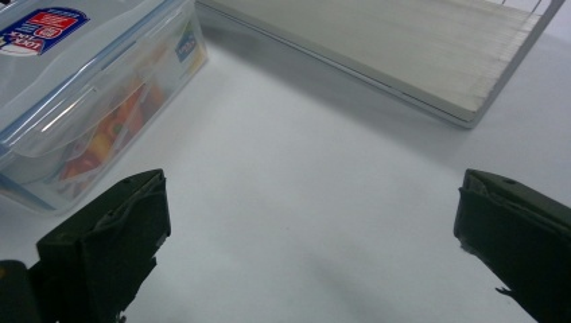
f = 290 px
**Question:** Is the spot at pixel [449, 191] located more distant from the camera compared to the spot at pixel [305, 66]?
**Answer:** No.

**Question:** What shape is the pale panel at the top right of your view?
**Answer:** It looks flat and rectangular, with a corner pointing toward the lower right.

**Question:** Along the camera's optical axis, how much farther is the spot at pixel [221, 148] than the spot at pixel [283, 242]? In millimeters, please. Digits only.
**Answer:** 43

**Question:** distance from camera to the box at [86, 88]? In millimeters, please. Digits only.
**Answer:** 170

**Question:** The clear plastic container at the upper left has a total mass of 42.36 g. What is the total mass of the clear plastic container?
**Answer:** 42.36 g

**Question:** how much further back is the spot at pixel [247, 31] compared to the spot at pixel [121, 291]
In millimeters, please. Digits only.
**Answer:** 230

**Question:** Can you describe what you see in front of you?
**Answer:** A clear plastic container with orange and red items inside sits at the upper left of a plain white surface, and a pale, flat panel with a grey edge is at the upper right. Two dark gripper fingers reach in from the lower left and right sides. The area between the fingers is empty.

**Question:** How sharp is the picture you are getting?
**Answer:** It is somewhat soft and grainy, though the main objects are still easy to make out.

